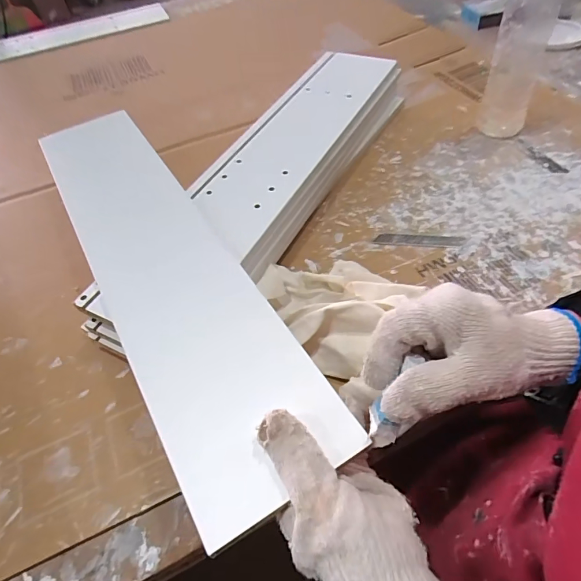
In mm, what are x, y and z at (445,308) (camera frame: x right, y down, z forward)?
(92, 11, 247)

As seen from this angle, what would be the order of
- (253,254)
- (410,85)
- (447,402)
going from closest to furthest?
(447,402)
(253,254)
(410,85)

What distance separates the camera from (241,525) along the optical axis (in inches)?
9.92

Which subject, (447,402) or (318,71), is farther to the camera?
(318,71)

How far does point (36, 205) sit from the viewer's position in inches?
22.49

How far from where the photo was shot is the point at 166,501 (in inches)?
13.18

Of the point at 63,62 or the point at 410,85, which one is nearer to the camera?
the point at 410,85

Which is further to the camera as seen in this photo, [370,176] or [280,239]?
[370,176]

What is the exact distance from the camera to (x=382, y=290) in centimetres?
39.7

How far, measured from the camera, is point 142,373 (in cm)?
32.8

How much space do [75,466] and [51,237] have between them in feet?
1.015

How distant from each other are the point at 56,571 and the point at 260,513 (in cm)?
18.1

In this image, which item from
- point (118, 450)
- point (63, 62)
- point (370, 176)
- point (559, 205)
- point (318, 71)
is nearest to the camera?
point (118, 450)

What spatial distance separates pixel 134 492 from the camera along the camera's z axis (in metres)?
0.338

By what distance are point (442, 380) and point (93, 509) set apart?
287mm

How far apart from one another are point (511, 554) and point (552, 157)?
0.508 metres

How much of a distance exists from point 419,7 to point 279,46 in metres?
0.334

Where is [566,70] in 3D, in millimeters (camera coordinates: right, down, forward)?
(473, -377, 715)

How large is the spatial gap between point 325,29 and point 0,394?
0.873 meters

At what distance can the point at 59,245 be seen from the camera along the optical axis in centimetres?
52.9

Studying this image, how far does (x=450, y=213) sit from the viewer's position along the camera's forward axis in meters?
0.509

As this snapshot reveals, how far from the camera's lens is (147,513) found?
0.330m

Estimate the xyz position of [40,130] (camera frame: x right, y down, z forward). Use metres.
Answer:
(-0.469, -0.300, 0.797)
